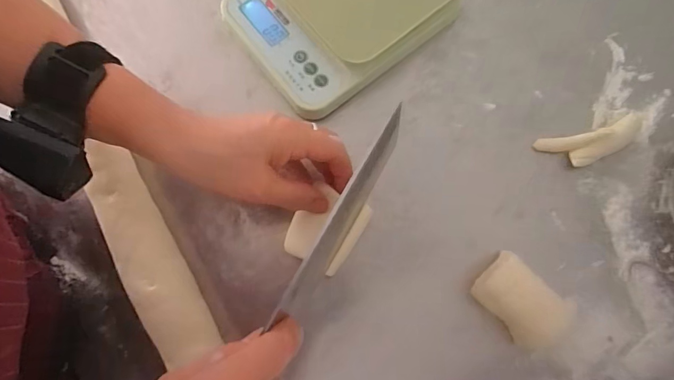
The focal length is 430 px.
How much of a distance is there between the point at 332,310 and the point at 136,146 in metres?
0.202

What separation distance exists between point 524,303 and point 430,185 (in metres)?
0.124

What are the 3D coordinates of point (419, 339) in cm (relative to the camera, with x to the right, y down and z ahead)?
(6.9, 12.6, 35.9)

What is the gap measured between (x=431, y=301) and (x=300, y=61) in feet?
0.790

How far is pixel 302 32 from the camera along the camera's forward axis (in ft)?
1.290

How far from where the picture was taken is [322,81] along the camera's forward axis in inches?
14.94

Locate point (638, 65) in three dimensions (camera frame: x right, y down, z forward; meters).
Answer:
(0.286, -0.118, 0.404)

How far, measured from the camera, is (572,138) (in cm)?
38.2

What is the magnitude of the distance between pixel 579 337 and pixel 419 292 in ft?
0.447

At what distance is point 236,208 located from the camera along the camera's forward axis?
1.276 ft

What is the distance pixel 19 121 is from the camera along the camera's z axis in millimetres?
264

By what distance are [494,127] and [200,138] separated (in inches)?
10.29

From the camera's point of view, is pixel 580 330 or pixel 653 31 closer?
pixel 580 330

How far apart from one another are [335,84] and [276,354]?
234 mm

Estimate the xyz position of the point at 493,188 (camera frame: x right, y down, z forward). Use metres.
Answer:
(0.141, -0.001, 0.385)

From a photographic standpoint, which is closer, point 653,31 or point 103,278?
point 103,278

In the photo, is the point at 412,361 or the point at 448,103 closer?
the point at 412,361

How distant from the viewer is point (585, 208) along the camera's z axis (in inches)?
14.90

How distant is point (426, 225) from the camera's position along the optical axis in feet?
1.244

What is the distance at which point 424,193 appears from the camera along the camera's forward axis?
38.4cm

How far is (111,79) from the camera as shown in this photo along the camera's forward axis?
0.888 ft
